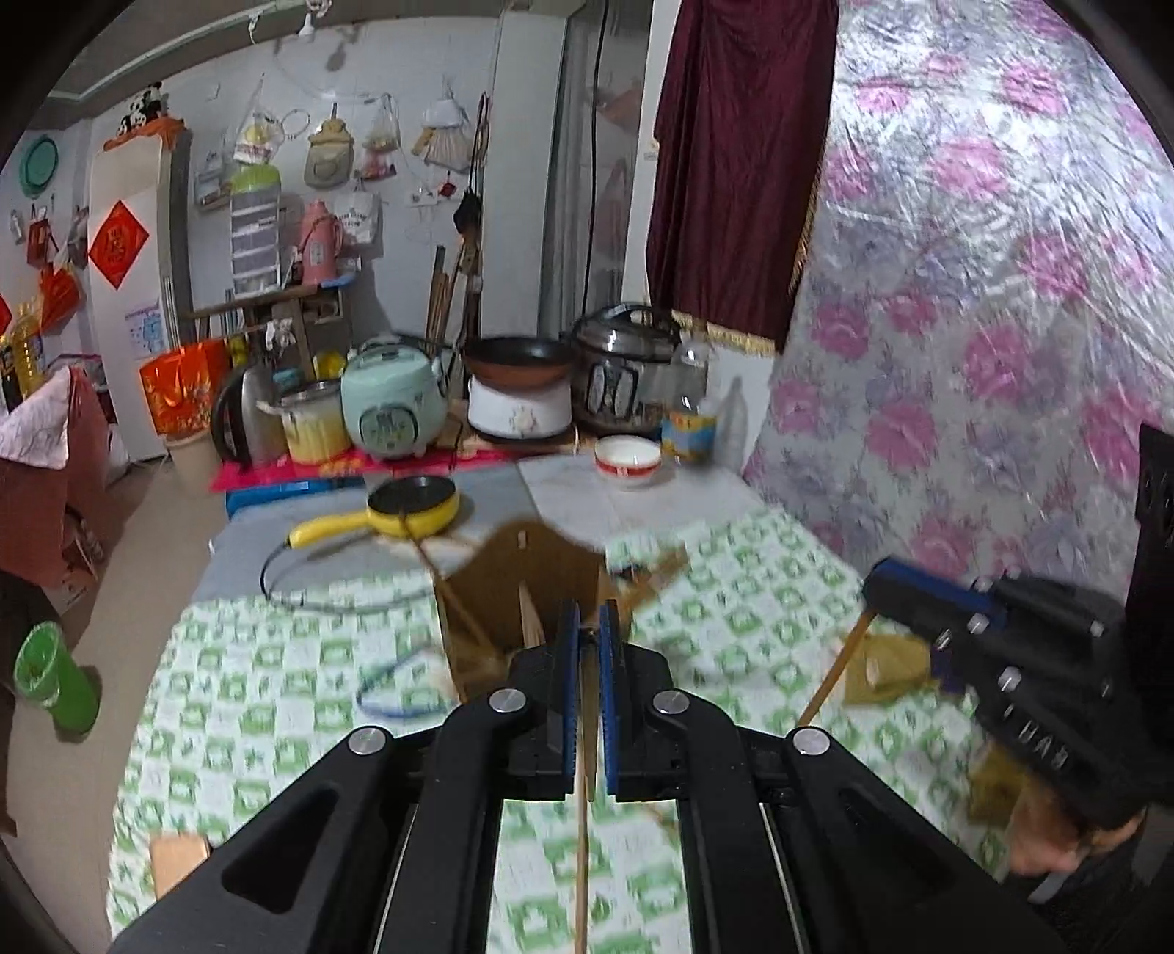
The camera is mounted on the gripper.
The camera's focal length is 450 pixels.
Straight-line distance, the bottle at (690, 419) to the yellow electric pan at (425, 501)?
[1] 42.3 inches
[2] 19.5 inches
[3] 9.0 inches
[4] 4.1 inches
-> [2] 19.5 inches
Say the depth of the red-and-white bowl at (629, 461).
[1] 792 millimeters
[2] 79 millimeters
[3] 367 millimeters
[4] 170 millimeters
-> [1] 792 millimeters
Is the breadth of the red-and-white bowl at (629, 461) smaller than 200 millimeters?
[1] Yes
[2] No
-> [1] Yes
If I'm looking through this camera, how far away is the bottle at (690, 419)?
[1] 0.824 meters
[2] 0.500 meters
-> [1] 0.824 meters
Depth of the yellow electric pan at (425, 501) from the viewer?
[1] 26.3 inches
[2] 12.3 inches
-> [1] 26.3 inches
